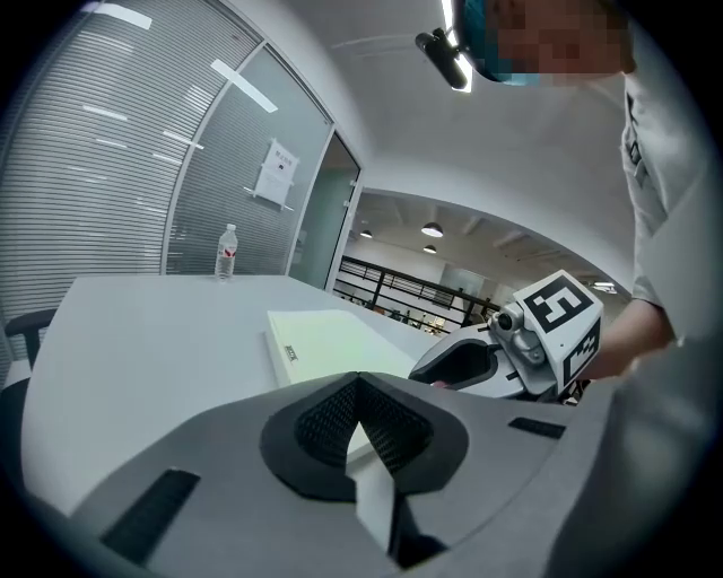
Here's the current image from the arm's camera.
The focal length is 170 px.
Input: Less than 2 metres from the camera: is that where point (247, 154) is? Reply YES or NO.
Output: YES.
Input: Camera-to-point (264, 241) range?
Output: 1.316 metres.
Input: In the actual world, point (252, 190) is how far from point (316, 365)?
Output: 1.367 metres.
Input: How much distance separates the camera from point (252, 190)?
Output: 1.028 metres.
